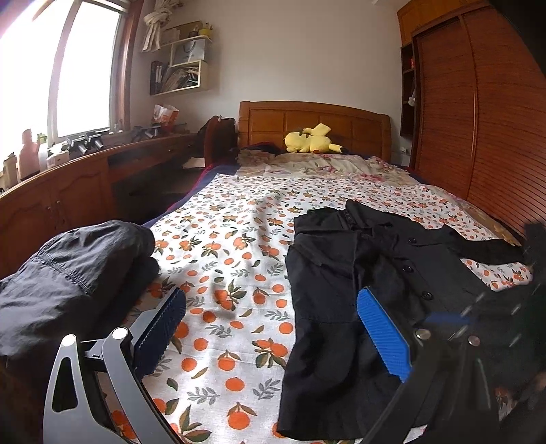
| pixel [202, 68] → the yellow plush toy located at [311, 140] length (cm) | 127 |
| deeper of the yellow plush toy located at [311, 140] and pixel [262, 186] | yellow plush toy located at [311, 140] |
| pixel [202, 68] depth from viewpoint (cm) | 146 |
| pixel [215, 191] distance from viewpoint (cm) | 91 |
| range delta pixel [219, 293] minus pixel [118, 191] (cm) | -61 |
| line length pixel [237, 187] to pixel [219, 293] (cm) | 70 |
